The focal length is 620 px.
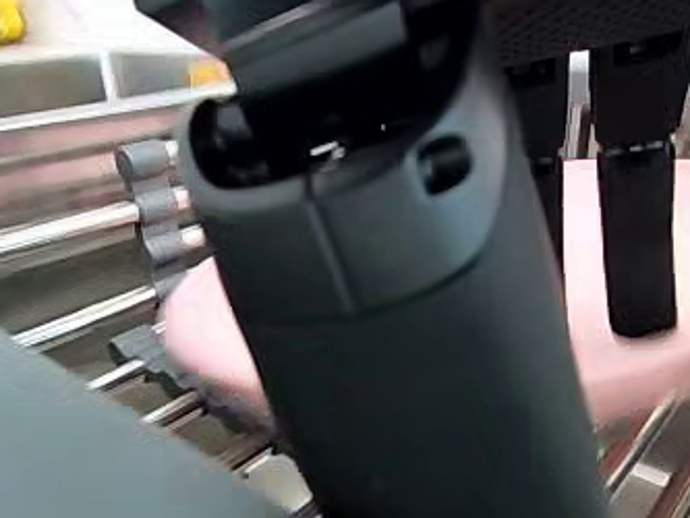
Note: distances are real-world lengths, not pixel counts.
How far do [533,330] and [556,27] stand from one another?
1.37 inches

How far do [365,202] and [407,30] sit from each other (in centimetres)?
1.4

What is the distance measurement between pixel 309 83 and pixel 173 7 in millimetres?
14

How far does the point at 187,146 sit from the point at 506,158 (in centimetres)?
2.8

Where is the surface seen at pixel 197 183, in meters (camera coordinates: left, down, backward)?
(0.013, -0.007, -0.055)

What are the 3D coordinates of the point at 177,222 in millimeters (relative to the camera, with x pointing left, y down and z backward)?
(85, -18, -318)

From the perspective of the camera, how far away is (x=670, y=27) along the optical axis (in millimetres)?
71

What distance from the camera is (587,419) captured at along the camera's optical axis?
0.211ft

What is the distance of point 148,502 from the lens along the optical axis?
5.9cm

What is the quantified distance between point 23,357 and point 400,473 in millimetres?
55

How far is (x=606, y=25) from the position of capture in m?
0.070

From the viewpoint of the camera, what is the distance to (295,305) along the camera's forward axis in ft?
0.175

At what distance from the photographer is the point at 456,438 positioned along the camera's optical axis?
5.5cm

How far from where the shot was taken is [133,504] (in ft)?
0.191

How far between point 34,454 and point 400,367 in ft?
0.134

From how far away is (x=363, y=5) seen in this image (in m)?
0.050

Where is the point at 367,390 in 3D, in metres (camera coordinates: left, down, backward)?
(-0.002, 0.012, -0.054)

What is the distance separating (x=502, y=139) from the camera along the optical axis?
0.051 m
